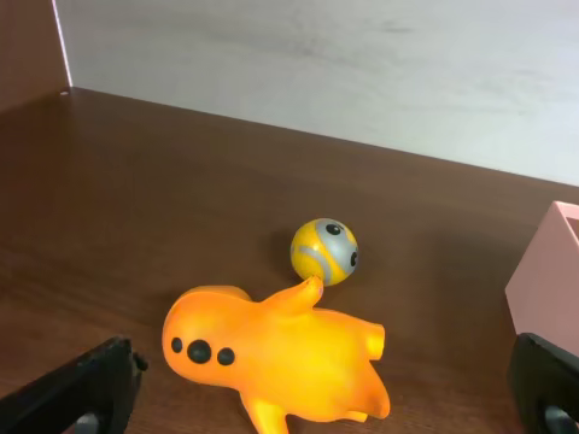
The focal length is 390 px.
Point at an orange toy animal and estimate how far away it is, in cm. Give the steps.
Location: (281, 350)
Edges: (170, 366), (382, 348)
Span in the image = sqrt((382 - 170)^2 + (366 - 348)^2) = 213 px
Actual span ≈ 12.3 cm
Depth = focal length * actual span / span in the image = 390 * 12.3 / 213 = 22.5 cm
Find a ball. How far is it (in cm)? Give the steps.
Location: (323, 246)
Edges: (291, 251), (357, 251)
Span in the image = 357 - 291 = 66 px
Actual span ≈ 5.4 cm
Depth = focal length * actual span / span in the image = 390 * 5.4 / 66 = 31.9 cm
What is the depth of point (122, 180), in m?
0.441
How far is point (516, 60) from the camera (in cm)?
51.4
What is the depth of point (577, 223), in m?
0.310
